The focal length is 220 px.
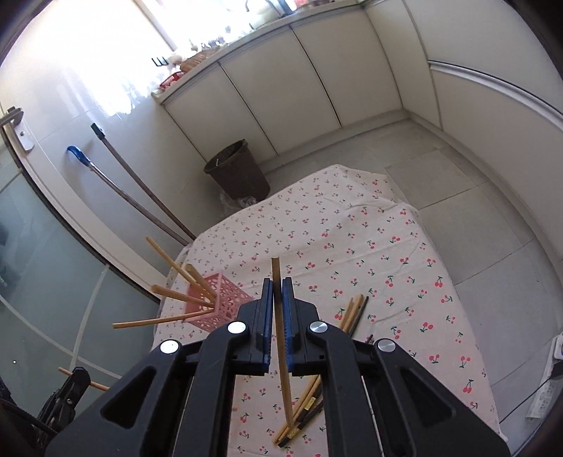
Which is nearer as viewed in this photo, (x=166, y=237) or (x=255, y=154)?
(x=166, y=237)

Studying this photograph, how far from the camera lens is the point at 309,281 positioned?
1.157 feet

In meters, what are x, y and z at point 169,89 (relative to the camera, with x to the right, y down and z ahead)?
(-0.592, -0.784, 0.880)

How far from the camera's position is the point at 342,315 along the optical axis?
0.934ft

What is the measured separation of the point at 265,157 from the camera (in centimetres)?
122.5

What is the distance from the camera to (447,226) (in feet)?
1.706

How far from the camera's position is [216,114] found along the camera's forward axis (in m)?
1.022

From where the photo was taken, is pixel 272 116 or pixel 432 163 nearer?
pixel 432 163

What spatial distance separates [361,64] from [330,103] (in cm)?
29.0

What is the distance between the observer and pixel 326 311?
11.87 inches

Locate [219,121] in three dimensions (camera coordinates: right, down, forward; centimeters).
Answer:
(-32.3, -61.6, 105.2)

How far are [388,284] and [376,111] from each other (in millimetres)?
1107

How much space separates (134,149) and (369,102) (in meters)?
1.190

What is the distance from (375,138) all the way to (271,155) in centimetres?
60.7

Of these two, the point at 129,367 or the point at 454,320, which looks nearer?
the point at 454,320

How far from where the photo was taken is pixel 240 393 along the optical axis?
26.5cm

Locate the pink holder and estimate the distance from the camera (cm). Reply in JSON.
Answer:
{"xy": [216, 304], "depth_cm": 27.8}

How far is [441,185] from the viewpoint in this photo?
617 mm
